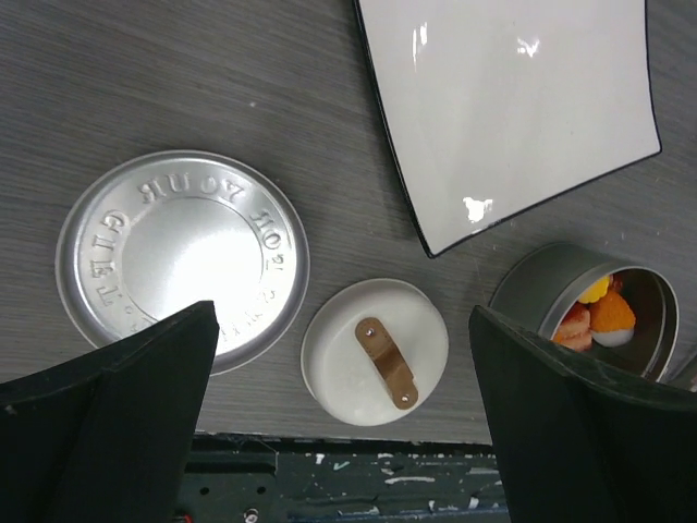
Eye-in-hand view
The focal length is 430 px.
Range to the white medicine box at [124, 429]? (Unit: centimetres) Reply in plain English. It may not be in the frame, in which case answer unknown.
unknown
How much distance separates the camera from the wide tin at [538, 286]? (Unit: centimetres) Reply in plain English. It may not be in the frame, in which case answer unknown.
31.4 centimeters from the camera.
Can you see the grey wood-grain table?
Yes
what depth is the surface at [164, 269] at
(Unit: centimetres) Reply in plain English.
I'd say 25.3 centimeters.
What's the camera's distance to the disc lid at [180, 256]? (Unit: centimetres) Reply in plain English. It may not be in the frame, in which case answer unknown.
That's 25.4 centimeters.
